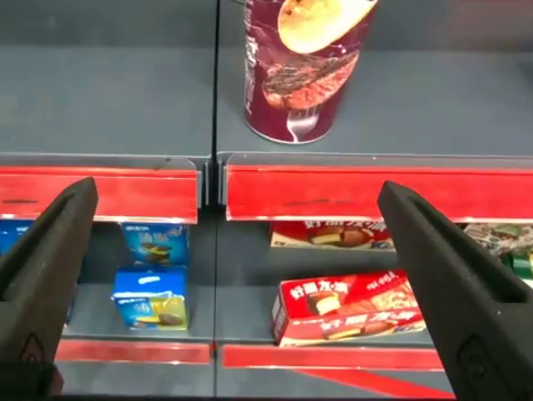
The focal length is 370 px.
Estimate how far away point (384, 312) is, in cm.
45.4
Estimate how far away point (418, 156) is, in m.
0.24
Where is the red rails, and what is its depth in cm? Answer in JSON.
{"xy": [115, 193], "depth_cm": 24.5}
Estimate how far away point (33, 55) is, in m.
0.32
